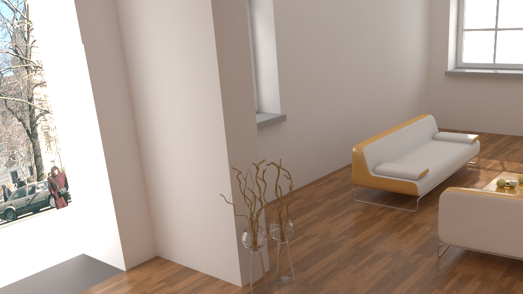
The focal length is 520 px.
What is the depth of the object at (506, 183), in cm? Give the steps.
Edge pixels: (496, 182), (517, 184)
Real size ≈ 23.9 cm
Size in the image = sqrt((517 - 496)^2 + (184 - 182)^2) = 21 px
Depth = focal length * real size / size in the image = 520 * 23.9 / 21 = 591.8 cm
